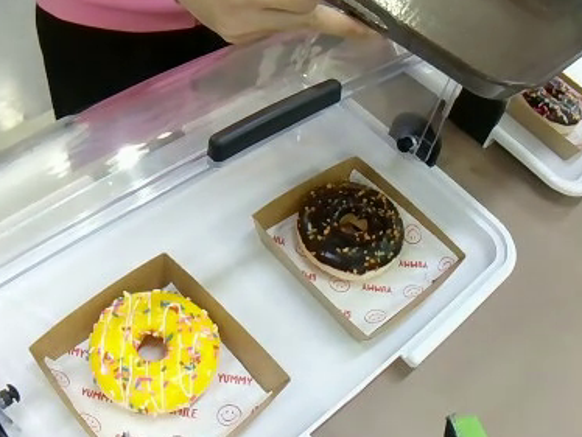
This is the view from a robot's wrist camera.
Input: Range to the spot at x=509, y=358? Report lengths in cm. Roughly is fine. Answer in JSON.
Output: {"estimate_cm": 46}
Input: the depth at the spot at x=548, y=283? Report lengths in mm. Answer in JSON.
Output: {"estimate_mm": 518}
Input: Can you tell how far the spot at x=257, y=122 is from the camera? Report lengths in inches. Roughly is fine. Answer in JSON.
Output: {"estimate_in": 12}
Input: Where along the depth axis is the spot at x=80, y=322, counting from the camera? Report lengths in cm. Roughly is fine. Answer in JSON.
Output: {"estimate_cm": 39}
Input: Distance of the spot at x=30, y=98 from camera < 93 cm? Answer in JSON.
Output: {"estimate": false}
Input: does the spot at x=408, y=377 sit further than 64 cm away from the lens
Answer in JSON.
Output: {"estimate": false}
